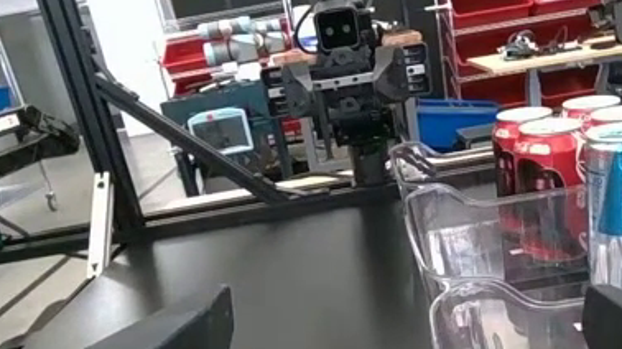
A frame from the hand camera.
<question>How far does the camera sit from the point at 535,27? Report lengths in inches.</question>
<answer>I'd estimate 133.7 inches.</answer>
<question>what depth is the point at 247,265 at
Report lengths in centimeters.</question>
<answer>Its depth is about 63.3 centimeters.</answer>
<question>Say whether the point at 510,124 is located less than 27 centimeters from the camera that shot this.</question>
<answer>No</answer>
